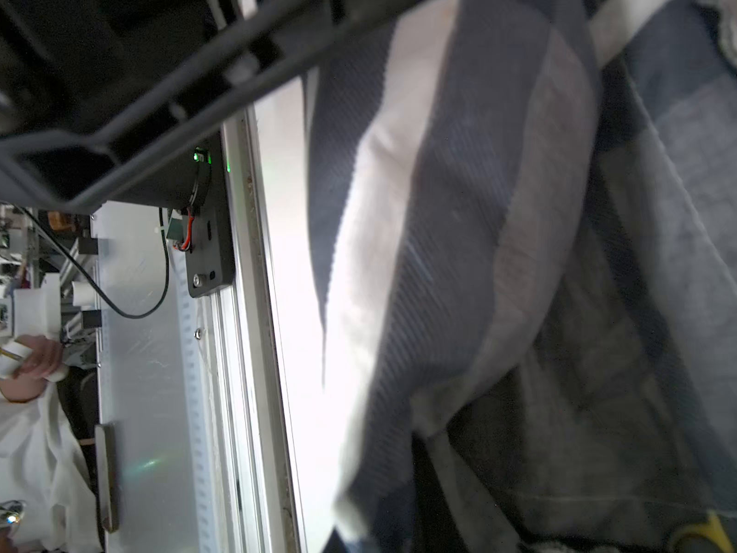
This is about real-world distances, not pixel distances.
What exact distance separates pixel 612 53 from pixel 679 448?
105 mm

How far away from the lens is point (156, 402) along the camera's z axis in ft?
1.242

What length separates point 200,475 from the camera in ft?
0.979

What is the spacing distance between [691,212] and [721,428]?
2.04 inches

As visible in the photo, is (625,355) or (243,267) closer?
(625,355)

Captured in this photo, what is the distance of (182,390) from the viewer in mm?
326

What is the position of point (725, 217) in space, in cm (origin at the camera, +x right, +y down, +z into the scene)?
(8.6, -1.3, 6.9)

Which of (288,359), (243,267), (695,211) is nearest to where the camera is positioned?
(695,211)

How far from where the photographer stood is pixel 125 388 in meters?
0.473

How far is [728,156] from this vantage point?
0.226 feet

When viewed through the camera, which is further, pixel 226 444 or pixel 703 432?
pixel 226 444

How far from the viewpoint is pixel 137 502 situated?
0.439 m

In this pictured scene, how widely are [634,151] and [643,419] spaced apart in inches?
2.81

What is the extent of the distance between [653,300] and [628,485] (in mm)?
54

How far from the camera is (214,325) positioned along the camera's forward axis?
0.902ft

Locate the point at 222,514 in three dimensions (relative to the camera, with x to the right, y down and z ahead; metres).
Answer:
(-0.119, 0.183, 0.265)

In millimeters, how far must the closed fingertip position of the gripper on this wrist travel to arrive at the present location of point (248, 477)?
198

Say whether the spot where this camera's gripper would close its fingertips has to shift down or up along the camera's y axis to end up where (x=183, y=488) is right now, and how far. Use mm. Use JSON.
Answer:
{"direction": "down", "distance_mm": 150}

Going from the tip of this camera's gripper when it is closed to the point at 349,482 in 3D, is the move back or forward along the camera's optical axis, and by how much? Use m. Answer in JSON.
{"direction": "back", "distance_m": 0.028}

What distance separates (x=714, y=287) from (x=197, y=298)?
1.043 feet

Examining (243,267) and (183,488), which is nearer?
(243,267)

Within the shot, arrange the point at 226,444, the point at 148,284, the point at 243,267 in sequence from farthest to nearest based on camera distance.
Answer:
the point at 148,284
the point at 226,444
the point at 243,267

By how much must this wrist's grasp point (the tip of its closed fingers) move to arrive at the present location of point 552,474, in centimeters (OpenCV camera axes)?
(5.6, 1.2, 0.6)

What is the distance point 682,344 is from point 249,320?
9.22 inches

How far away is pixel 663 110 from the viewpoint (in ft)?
0.252

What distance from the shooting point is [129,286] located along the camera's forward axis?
0.454m

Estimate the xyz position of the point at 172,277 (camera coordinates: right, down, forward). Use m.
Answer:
(-0.206, 0.001, 0.341)
